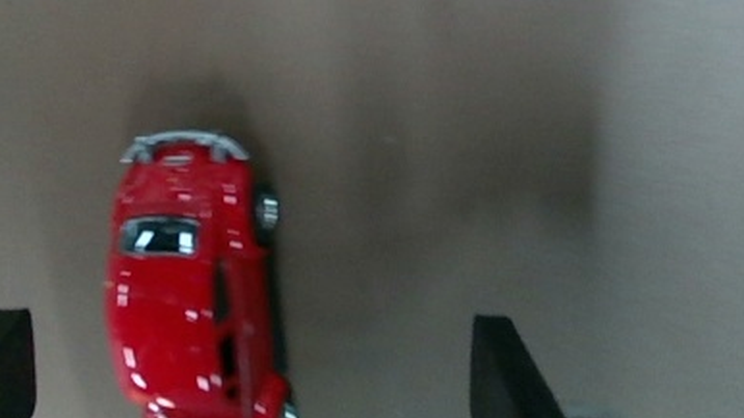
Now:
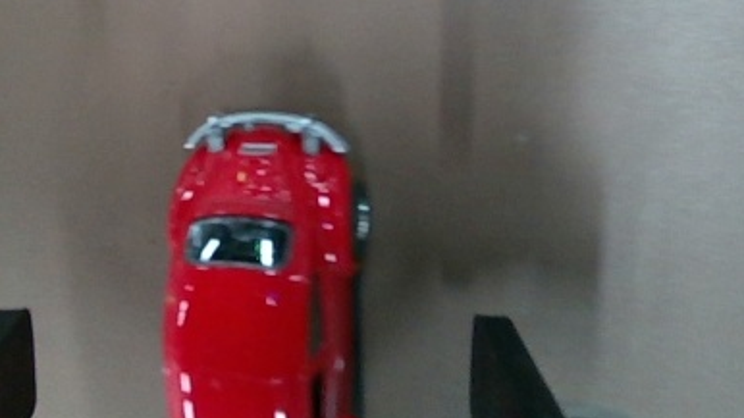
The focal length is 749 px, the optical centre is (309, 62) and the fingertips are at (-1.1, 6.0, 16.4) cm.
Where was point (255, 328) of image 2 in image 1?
[178, 304]
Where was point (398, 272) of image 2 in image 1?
[306, 252]
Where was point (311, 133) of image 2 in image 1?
[217, 146]
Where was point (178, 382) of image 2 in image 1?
[121, 351]
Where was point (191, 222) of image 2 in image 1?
[127, 221]
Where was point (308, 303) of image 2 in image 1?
[214, 283]
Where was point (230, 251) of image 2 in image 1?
[159, 242]
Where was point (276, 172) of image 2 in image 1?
[191, 178]
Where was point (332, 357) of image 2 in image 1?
[241, 324]
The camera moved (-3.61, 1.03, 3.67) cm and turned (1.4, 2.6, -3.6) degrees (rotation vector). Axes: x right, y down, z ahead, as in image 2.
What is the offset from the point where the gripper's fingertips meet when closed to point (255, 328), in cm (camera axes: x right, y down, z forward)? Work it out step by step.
Same point in image 1: (178, 304)
Lens distortion: small
Corrected for the turn = (178, 304) rotated by (-1.4, -2.6, 3.6) degrees = (126, 317)
Parallax in x = 126 - 255 = -129 px
Pixels from centre = 126 - 309 = -183 px
Depth = (focal length * move right - pixels from centre * move ahead) / parallax = (749 * (-3.61) - (-183) * 3.67) / (-129) = (-2703.89 - (-671.61)) / (-129) = -2032.28 / (-129) = 15.8 cm
Right of the camera = (x - centre x) * depth / focal length = (255 - 309) * 15.8 / 749 = -1.1 cm
Down from the camera = (y - centre y) * depth / focal length = (328 - 62) * 15.8 / 749 = 5.6 cm
From the fingertips = (right, down, depth) - fingertips = (-1.1, 5.6, 15.8) - (-1.1, 6.0, 16.4) = (0.0, -0.4, -0.6) cm
If I closed now, would that point be between the fingertips? yes
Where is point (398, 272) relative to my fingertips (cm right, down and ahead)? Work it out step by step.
Same point in image 1: (306, 252)
Lens distortion: small
Corrected for the turn = (306, 252) rotated by (-1.4, -2.6, 3.6) degrees = (259, 270)
Parallax in x = 259 - 398 = -139 px
Pixels from centre = 259 - 309 = -50 px
Depth = (focal length * move right - pixels from centre * move ahead) / parallax = (749 * (-3.61) - (-50) * 3.67) / (-139) = (-2703.89 - (-183.5)) / (-139) = -2520.39 / (-139) = 18.1 cm
Right of the camera = (x - centre x) * depth / focal length = (398 - 309) * 18.1 / 749 = 2.2 cm
Down from the camera = (y - centre y) * depth / focal length = (272 - 62) * 18.1 / 749 = 5.1 cm
From the fingertips = (right, down, depth) - fingertips = (2.2, 5.1, 18.1) - (-1.1, 6.0, 16.4) = (3.3, -0.9, 1.7) cm
If I closed now, would that point be between the fingertips? no
